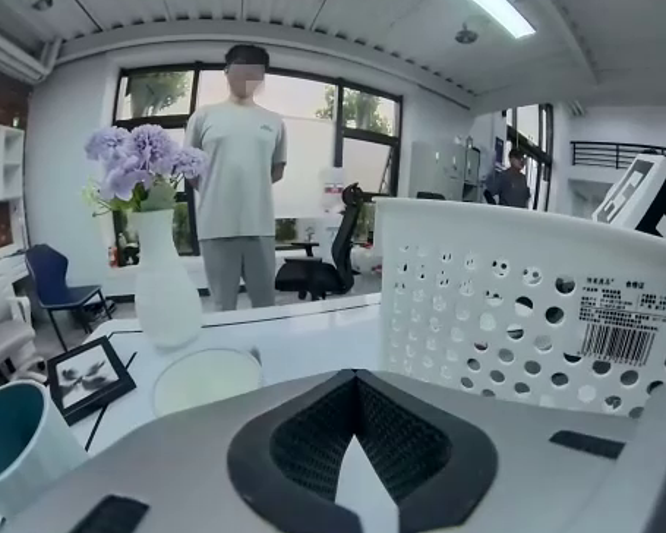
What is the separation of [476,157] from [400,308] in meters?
3.343

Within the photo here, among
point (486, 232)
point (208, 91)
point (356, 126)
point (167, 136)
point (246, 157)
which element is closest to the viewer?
point (486, 232)

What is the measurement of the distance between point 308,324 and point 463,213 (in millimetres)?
330

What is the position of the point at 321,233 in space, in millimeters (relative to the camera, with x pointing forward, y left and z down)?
(2187, 119, -328)

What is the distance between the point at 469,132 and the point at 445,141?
3.898 ft

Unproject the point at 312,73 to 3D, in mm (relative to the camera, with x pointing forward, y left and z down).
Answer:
(2163, 286, -2315)

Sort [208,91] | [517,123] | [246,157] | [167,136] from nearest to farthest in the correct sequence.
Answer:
1. [167,136]
2. [246,157]
3. [208,91]
4. [517,123]

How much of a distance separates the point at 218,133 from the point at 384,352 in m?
1.099

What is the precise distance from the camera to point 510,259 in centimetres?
8.8

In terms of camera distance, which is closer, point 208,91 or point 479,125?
point 208,91

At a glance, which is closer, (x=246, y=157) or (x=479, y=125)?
(x=246, y=157)

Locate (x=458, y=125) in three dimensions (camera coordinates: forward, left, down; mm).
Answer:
(2731, -1899, -2186)

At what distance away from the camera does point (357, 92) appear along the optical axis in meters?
2.397

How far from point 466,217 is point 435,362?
10.4cm

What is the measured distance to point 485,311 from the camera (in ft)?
0.345

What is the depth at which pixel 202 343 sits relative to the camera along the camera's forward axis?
1.031 feet

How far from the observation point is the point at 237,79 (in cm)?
79.3

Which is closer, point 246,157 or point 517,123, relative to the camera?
point 246,157

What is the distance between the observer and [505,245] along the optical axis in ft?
0.288

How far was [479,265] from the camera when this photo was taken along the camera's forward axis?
0.103 metres

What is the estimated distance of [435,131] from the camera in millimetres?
2641

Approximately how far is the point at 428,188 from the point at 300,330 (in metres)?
2.599

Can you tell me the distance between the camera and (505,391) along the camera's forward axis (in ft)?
0.325
